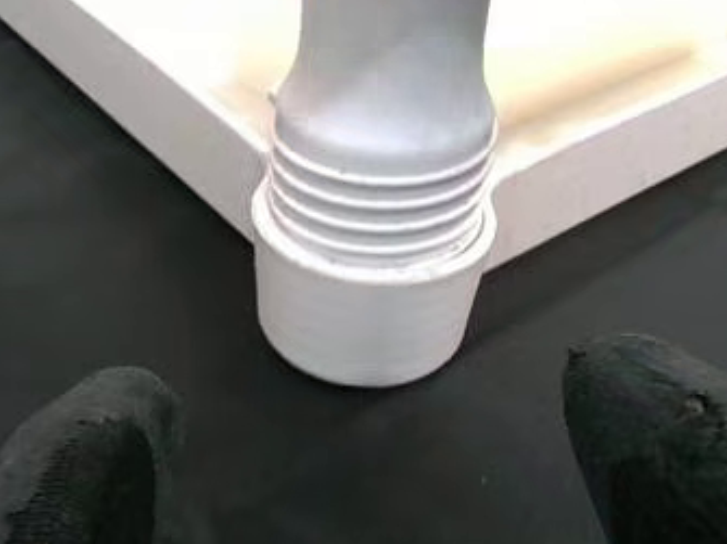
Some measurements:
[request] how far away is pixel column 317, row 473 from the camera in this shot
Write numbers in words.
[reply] one hundred eighty-five millimetres
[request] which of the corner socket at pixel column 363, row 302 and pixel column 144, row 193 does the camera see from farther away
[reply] pixel column 144, row 193
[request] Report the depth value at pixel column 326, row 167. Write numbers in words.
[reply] one hundred sixty-eight millimetres
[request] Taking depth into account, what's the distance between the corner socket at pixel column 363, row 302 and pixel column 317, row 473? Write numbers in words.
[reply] thirty-eight millimetres
